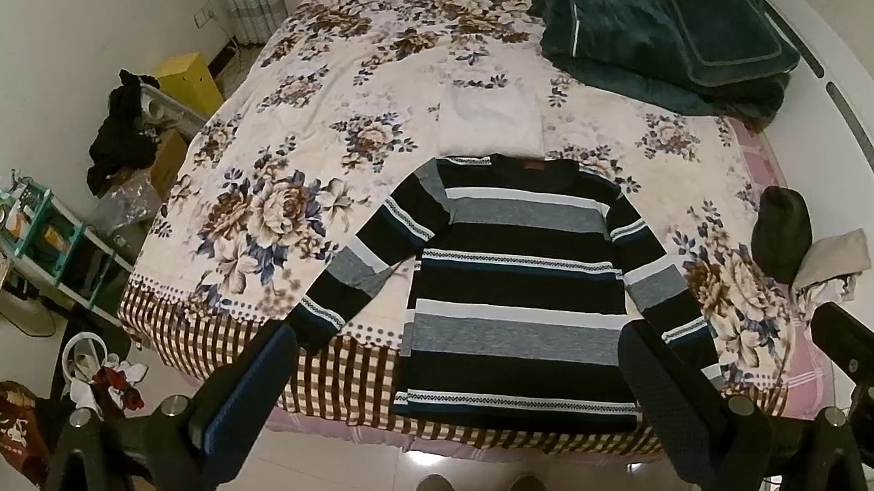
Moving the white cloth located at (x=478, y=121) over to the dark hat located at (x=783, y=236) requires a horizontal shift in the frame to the right.
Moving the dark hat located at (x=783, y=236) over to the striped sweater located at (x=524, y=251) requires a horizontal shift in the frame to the left.
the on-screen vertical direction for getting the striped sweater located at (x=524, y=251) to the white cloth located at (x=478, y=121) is up
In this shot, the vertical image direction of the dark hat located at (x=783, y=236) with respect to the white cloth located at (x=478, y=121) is down.
